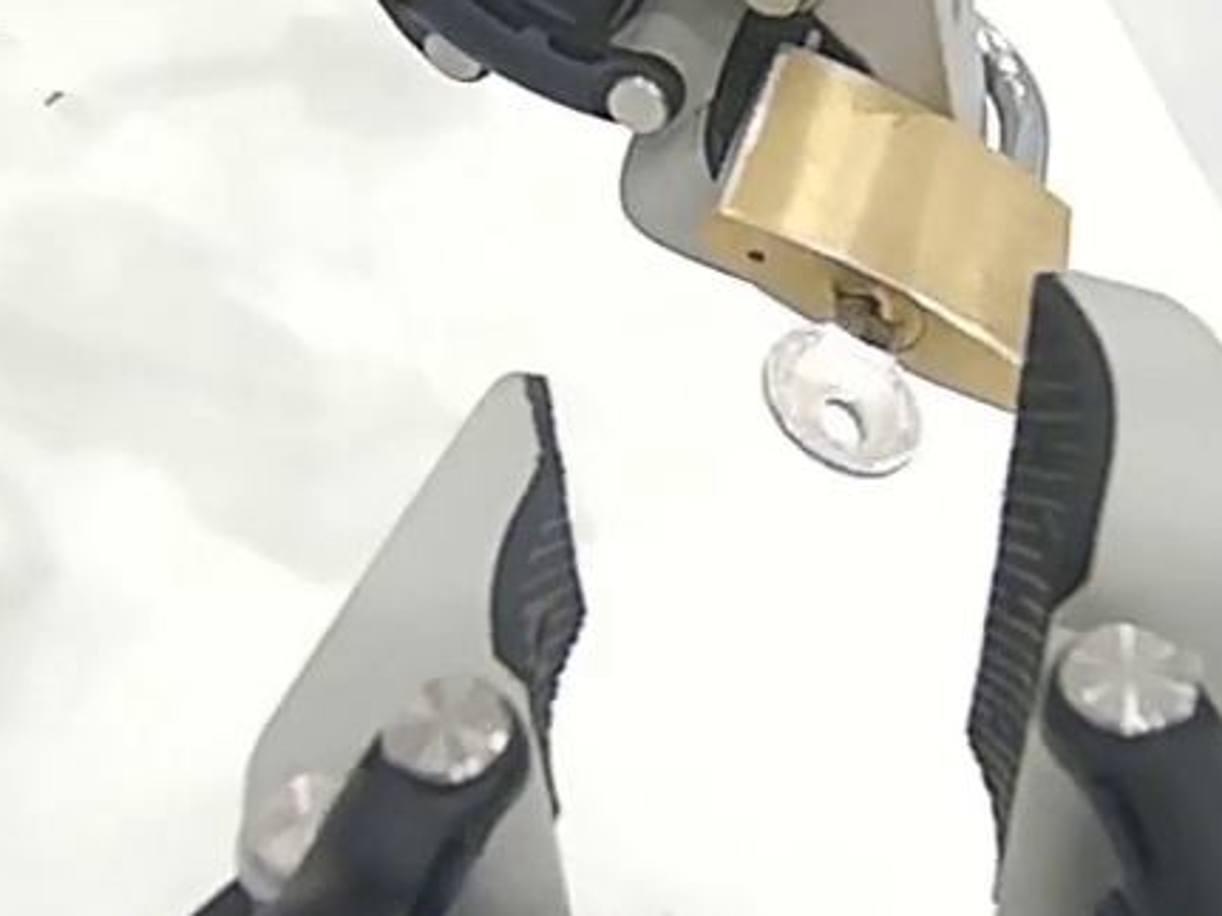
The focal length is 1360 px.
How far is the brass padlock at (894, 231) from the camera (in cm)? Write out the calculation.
Actual size ≈ 2.9 cm
Edges: (847, 328), (949, 120)
Size in the image = √((949 - 847)² + (328 - 120)²) = 232 px
Depth = focal length × actual size / size in the image = 1360 × 2.9 / 232 = 17.0 cm
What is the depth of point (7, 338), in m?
0.292
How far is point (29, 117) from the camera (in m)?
0.313
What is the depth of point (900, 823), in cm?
33.1
